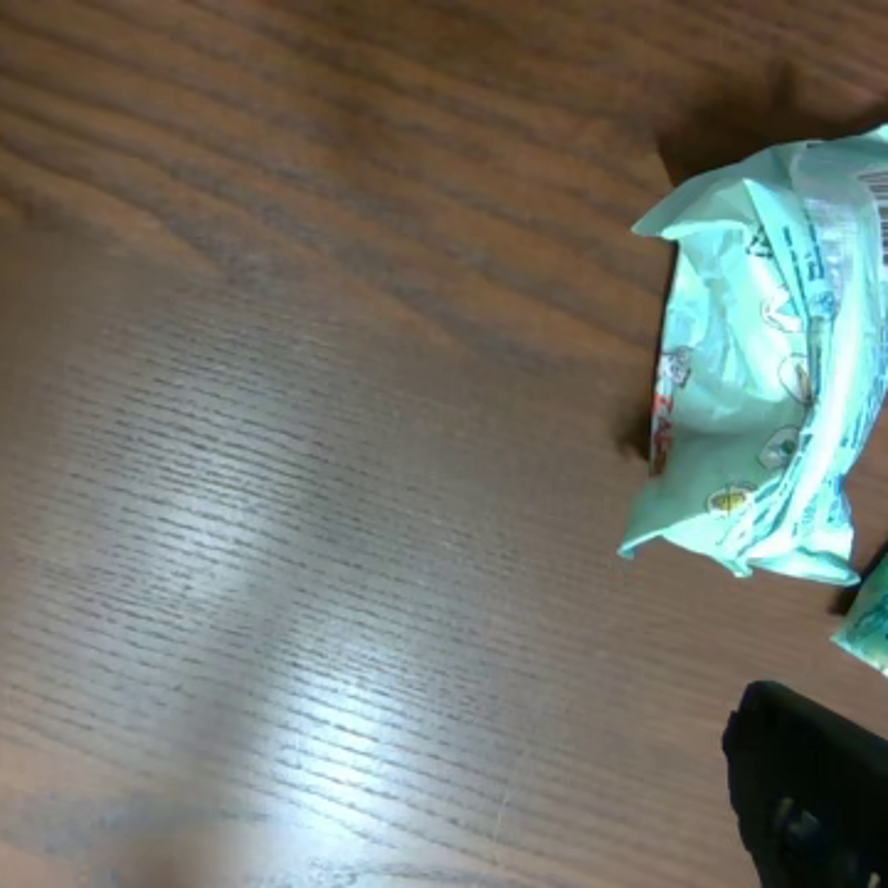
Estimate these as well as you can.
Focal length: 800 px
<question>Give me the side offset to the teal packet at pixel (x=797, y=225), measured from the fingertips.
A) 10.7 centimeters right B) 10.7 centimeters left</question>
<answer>A) 10.7 centimeters right</answer>
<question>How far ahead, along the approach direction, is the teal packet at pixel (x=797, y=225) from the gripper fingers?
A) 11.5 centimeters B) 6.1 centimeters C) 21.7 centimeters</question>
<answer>A) 11.5 centimeters</answer>
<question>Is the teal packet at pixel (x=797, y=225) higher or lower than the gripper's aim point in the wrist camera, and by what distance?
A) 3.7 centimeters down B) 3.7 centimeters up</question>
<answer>B) 3.7 centimeters up</answer>
